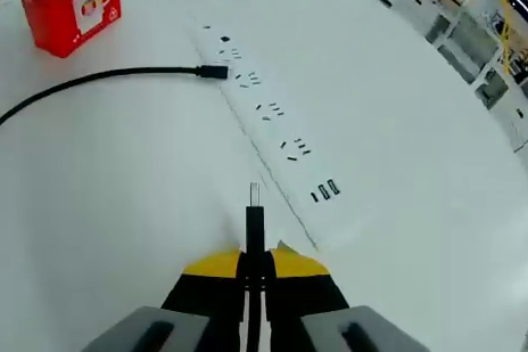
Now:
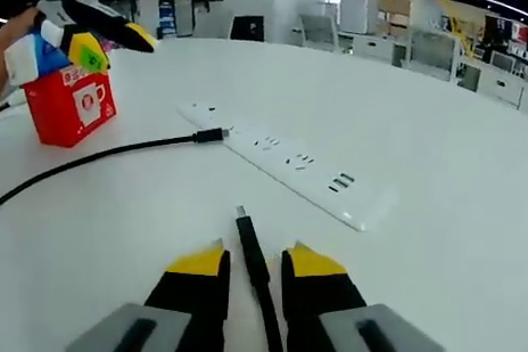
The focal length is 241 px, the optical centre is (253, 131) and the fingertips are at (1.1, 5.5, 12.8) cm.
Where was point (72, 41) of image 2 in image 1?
out of view
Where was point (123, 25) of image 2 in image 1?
out of view
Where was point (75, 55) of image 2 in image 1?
out of view
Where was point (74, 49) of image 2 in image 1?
out of view
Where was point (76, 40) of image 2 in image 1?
out of view
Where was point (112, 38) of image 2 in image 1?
out of view
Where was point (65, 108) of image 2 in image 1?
[62, 17]
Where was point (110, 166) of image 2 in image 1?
[103, 95]
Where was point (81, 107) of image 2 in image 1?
[80, 14]
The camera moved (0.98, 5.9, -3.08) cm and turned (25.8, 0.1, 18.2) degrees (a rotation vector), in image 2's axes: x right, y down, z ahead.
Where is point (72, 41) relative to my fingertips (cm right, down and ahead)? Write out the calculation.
In image 1: out of view, so can't triangulate
Estimated depth: about 16.0 cm
Right of the camera: about -16.3 cm
Down from the camera: about -8.1 cm
From the fingertips = (right, down, depth) - fingertips = (-16.3, -8.1, 16.0) - (1.1, 5.5, 12.8) = (-17.4, -13.6, 3.2) cm
Between the fingers? no
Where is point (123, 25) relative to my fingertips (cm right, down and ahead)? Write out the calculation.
In image 1: out of view, so can't triangulate
Estimated depth: about 23.2 cm
Right of the camera: about -15.1 cm
Down from the camera: about -12.3 cm
From the fingertips = (right, down, depth) - fingertips = (-15.1, -12.3, 23.2) - (1.1, 5.5, 12.8) = (-16.2, -17.8, 10.4) cm
Between the fingers? no
